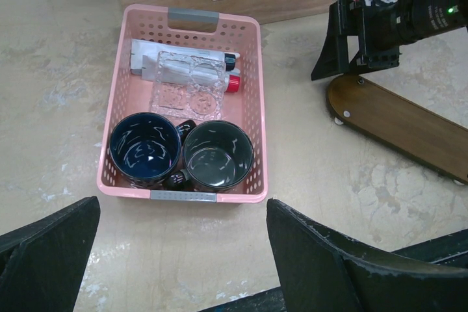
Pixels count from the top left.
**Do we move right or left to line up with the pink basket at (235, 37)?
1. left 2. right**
2

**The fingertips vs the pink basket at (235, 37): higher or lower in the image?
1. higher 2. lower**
2

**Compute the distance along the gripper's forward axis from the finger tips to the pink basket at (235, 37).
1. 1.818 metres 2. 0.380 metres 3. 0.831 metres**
2

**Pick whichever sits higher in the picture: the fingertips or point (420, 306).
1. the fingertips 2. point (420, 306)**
1

